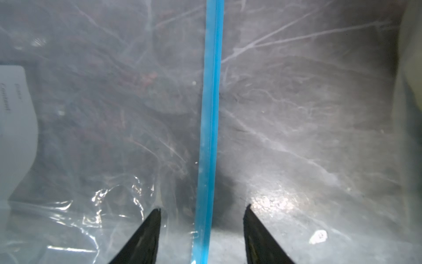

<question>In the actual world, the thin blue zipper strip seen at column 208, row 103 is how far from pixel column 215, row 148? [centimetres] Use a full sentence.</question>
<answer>From the thin blue zipper strip seen at column 208, row 103 to pixel column 215, row 148 it is 3.1 cm.</answer>
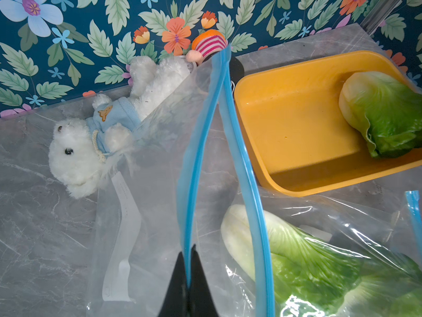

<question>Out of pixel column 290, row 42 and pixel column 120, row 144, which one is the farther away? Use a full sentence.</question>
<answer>Between pixel column 290, row 42 and pixel column 120, row 144, the more distant from the lens is pixel column 290, row 42.</answer>
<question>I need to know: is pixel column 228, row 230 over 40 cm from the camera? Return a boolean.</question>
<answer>False</answer>
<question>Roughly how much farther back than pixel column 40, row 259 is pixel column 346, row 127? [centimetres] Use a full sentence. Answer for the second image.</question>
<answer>Pixel column 346, row 127 is more remote from the camera than pixel column 40, row 259 by 15.5 cm.</answer>
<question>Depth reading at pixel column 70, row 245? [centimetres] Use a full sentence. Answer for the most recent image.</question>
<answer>From where the picture was taken, pixel column 70, row 245 is about 30.4 cm away.</answer>
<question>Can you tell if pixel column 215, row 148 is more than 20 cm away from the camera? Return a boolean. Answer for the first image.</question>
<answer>False</answer>
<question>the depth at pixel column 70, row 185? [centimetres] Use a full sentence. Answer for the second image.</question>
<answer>Looking through the camera, pixel column 70, row 185 is about 28.5 cm away.</answer>
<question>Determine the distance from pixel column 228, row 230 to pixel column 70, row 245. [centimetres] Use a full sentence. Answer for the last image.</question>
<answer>Pixel column 70, row 245 lies at a distance from pixel column 228, row 230 of about 29.5 cm.</answer>
